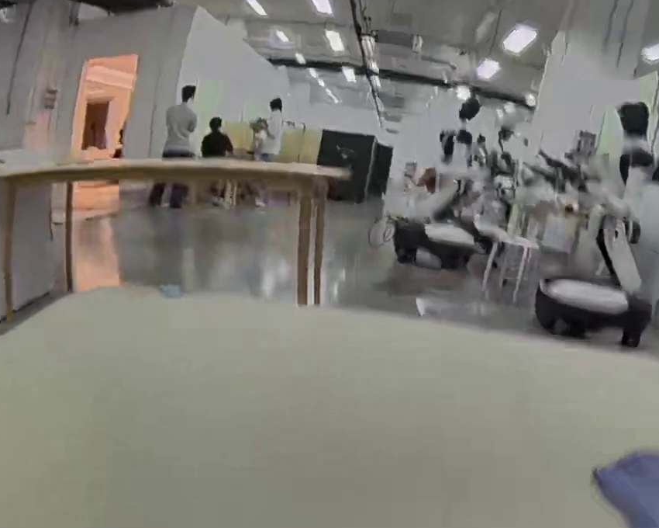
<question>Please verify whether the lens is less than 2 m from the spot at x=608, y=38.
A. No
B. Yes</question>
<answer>A</answer>
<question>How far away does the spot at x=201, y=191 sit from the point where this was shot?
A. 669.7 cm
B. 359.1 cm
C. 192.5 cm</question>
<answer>A</answer>
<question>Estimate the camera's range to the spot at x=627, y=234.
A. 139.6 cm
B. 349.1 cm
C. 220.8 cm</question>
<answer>C</answer>
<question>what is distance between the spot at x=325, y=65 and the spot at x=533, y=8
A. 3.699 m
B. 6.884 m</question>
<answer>A</answer>
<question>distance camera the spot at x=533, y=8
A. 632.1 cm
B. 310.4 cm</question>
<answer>A</answer>
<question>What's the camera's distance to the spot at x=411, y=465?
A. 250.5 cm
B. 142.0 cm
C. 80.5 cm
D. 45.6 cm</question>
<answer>D</answer>
